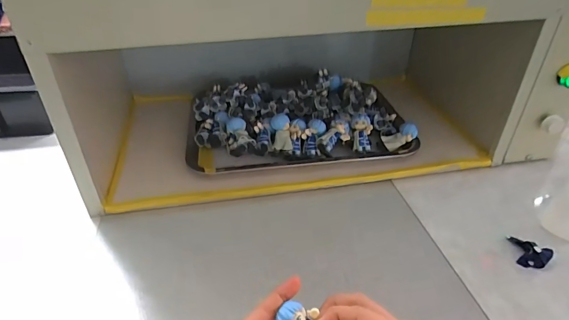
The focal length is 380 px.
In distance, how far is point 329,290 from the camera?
1.299 ft

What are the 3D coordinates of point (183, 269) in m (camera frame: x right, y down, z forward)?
(-0.113, 0.122, 0.423)

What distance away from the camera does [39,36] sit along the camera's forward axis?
14.50 inches

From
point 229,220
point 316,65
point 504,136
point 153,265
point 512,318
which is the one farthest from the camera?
point 316,65

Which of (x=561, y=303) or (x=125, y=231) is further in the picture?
(x=125, y=231)

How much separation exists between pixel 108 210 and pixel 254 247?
0.198m

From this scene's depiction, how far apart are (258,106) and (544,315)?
0.439m

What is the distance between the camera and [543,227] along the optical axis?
0.464m

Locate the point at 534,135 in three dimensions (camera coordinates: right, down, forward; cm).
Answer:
(36.5, -3.6, 55.2)

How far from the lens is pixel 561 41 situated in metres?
0.474

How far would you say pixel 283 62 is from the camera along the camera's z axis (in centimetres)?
72.3

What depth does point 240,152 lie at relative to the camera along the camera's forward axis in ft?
1.806

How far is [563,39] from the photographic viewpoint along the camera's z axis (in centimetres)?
47.3

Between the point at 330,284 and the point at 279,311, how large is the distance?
10.1cm

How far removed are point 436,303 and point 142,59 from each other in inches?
24.75

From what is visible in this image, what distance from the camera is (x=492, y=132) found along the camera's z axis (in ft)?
1.832

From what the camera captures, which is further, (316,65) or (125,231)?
(316,65)

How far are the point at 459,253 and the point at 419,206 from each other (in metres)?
0.086

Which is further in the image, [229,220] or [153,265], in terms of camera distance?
[229,220]

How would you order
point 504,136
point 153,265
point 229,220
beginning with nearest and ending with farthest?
point 153,265, point 229,220, point 504,136

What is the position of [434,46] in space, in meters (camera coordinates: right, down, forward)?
(0.254, -0.193, 0.642)

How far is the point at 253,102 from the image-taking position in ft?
1.953

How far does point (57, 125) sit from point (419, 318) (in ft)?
1.402
